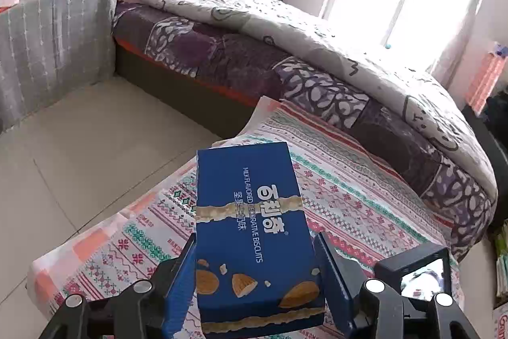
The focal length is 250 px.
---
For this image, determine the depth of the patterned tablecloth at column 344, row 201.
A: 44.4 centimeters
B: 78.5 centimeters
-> A
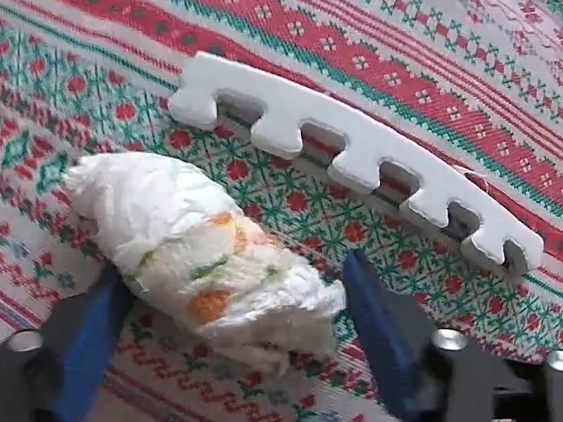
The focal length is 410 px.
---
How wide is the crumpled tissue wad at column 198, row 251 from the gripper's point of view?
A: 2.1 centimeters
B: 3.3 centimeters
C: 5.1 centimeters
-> B
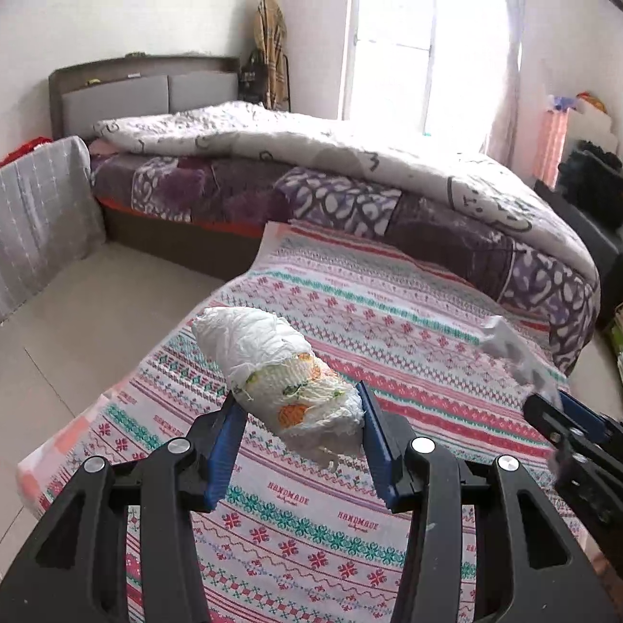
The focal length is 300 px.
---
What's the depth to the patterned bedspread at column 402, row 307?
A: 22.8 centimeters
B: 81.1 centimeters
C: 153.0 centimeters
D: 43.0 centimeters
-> D
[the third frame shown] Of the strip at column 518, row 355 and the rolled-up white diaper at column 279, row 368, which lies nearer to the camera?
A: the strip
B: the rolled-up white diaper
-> B
